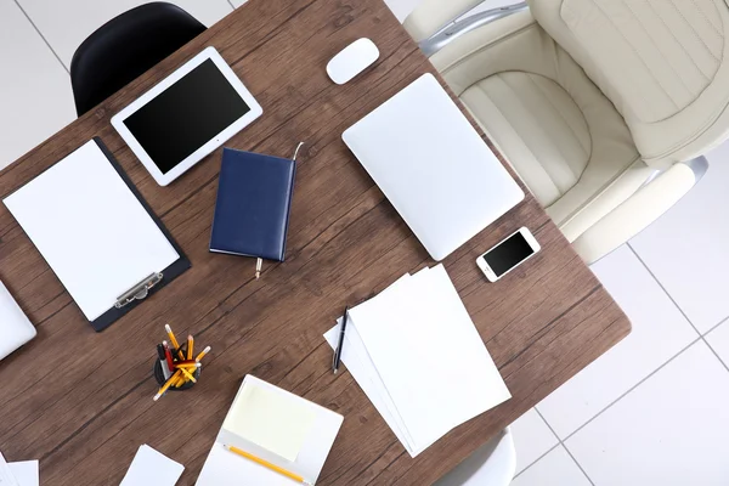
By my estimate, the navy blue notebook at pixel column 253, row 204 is 202 cm from the camera.
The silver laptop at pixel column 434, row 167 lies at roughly 203 cm from the camera.
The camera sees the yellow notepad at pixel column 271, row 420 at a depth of 202 cm.
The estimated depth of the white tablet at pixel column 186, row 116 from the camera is 205 cm.
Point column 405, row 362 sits 205 cm from the camera.
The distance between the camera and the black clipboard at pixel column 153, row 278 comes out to 202 cm.
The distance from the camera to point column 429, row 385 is 204 cm.
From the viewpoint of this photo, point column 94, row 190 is 205 cm away.
